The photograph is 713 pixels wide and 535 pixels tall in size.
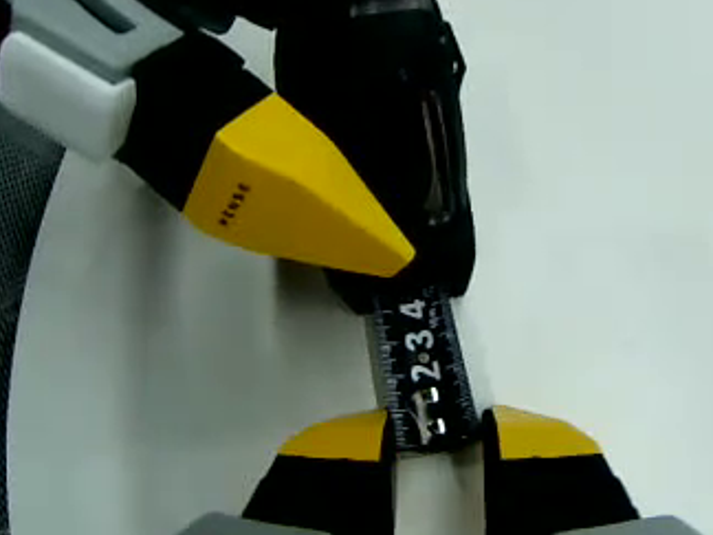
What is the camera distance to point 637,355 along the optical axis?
0.124 m

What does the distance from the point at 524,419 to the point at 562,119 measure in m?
0.129

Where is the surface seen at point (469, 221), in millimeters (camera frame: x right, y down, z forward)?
(31, -12, 124)

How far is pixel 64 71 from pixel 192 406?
0.365ft

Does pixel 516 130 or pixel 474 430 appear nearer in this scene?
pixel 474 430

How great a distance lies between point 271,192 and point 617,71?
0.592ft

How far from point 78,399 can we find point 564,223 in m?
0.197

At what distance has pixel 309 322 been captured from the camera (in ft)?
0.505

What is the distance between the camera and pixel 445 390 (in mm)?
122

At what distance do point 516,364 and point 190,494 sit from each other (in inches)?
4.42

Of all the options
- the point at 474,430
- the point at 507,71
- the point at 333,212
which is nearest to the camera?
the point at 333,212

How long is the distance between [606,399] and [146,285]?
0.169 metres

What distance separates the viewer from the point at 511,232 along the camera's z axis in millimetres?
153

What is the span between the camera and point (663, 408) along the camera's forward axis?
0.114 metres

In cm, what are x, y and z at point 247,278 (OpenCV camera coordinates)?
(-4.0, 0.5, 16.7)

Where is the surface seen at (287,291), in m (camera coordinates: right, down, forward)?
(-0.024, 0.009, 0.161)

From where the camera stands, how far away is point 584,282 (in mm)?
139

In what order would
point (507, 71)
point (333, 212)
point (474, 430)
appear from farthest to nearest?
point (507, 71)
point (474, 430)
point (333, 212)

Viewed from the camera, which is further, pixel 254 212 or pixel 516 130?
pixel 516 130

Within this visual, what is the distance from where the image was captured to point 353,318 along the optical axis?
151 mm

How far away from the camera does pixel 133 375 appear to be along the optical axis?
0.157 metres

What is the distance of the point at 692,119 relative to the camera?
0.158 meters

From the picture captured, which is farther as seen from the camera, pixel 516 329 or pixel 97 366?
pixel 97 366
